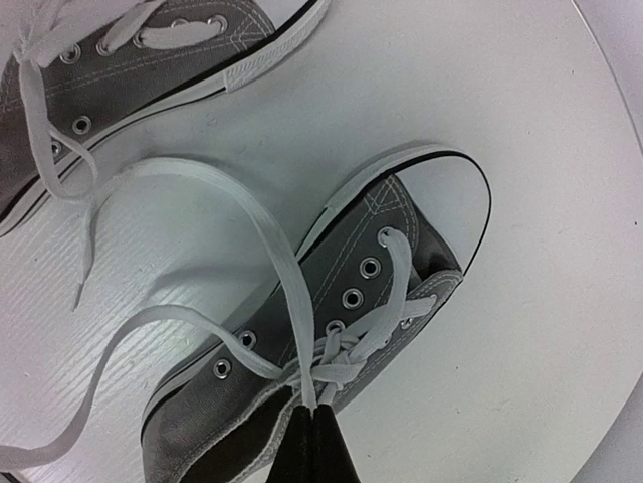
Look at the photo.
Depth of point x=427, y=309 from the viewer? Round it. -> 7 inches.
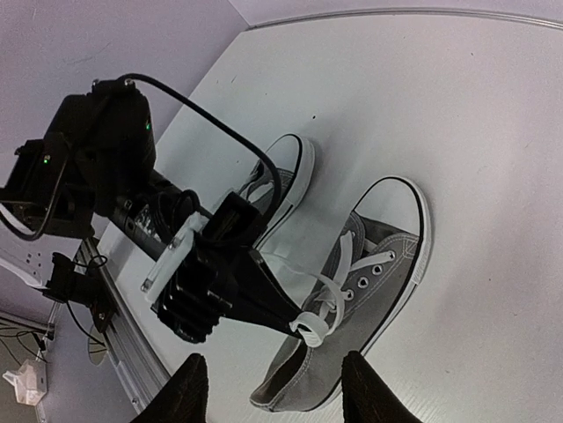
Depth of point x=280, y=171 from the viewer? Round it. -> 15 inches.
